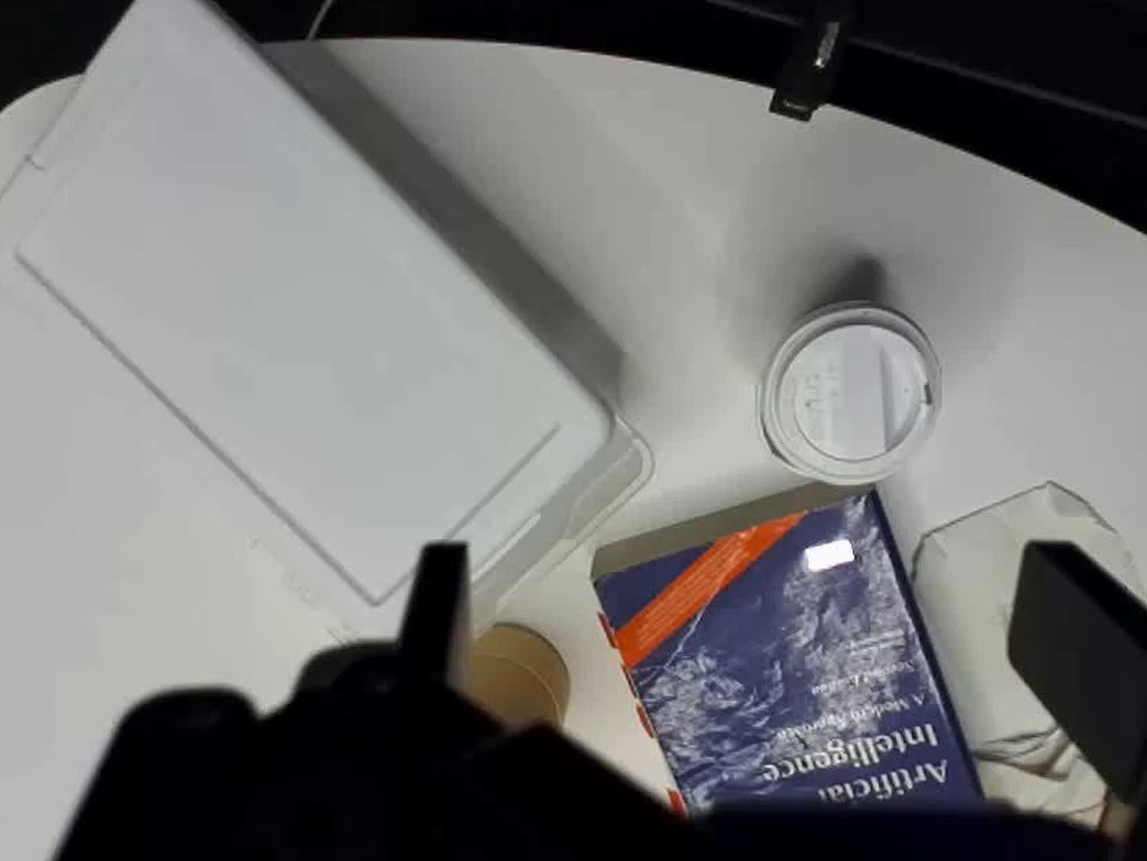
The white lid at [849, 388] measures 8.4 cm across.
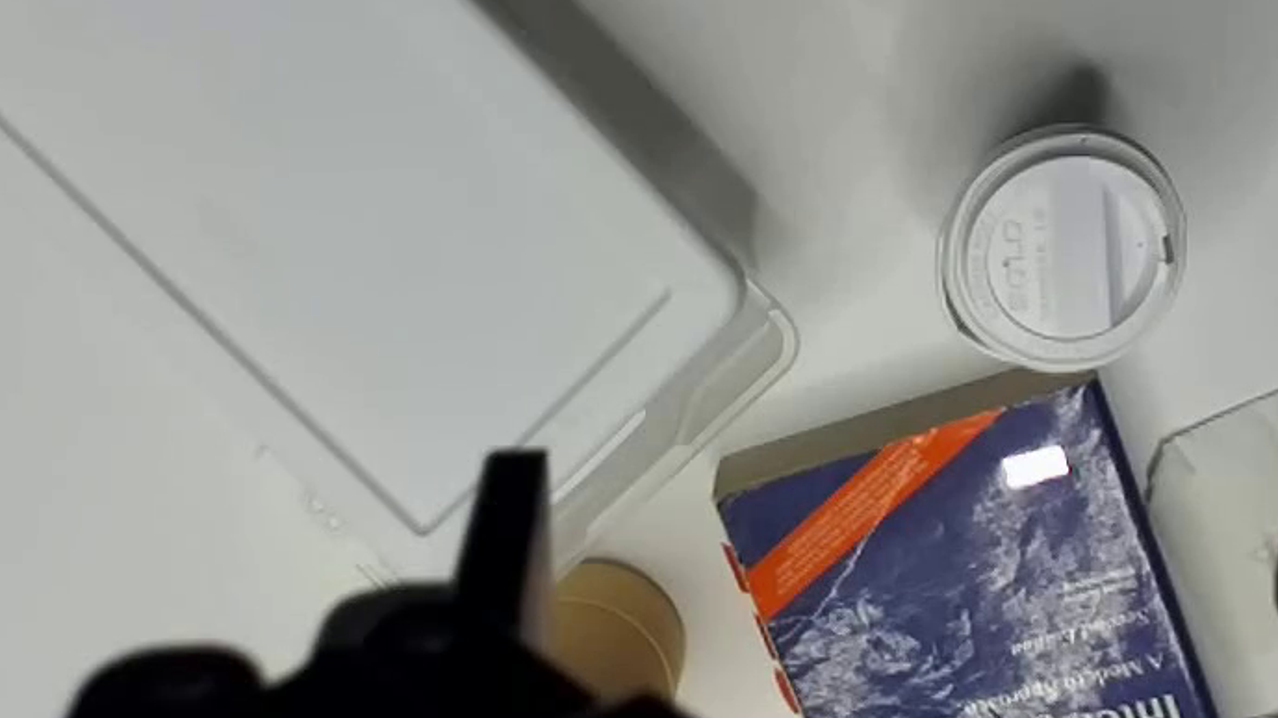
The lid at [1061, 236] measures 8.8 cm across.
